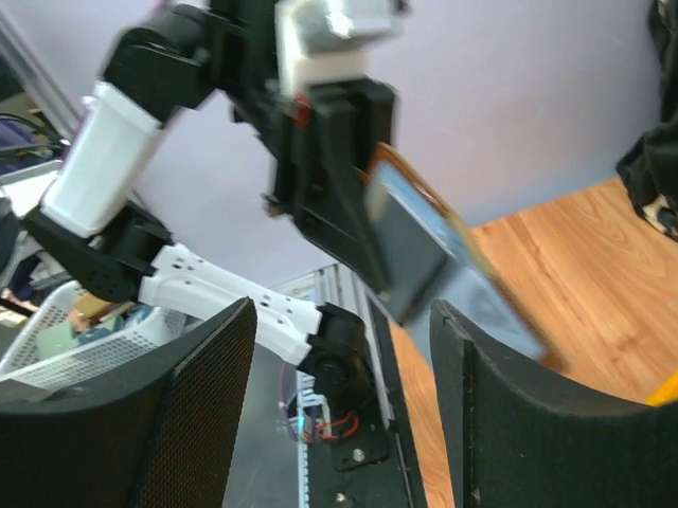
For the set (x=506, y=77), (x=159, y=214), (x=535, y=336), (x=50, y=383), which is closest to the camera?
(x=535, y=336)

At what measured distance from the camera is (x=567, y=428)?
0.050 metres

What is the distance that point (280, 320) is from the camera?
0.525 meters

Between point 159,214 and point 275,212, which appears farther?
point 159,214

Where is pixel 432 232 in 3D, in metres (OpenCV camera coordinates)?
(0.052, -0.012, 0.248)

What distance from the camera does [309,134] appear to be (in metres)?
0.273

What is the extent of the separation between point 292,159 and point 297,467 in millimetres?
436

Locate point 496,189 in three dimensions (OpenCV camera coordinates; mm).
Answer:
(281, -114, 796)

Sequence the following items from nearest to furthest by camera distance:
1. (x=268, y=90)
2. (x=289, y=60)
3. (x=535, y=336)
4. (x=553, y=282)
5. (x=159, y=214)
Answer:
(x=535, y=336) < (x=289, y=60) < (x=268, y=90) < (x=553, y=282) < (x=159, y=214)

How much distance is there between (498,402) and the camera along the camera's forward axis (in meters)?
0.076

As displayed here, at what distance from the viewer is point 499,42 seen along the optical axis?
0.661m

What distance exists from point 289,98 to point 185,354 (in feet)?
0.668

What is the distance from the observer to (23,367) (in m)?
0.825

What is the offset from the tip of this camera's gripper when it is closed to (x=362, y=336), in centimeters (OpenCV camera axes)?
(2.9, 8.2, 41.1)

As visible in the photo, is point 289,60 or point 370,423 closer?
point 289,60

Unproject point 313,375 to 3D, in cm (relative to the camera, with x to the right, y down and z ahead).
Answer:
(-3.0, 14.3, 54.2)

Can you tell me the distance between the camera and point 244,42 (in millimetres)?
312

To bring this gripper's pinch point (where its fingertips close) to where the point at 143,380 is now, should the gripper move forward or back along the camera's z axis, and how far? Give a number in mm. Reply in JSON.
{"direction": "back", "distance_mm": 66}

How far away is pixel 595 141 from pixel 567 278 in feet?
0.910

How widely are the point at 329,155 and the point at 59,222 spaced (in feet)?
1.045

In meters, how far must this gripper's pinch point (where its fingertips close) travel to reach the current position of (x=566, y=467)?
0.100

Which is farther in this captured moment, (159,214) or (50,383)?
(50,383)

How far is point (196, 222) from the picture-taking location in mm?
802

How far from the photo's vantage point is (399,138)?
0.739 m

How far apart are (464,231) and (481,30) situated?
0.528 meters

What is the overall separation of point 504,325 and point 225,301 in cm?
35.0

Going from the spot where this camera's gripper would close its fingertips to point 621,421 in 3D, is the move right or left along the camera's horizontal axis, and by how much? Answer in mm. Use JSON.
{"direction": "right", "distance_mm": 26}
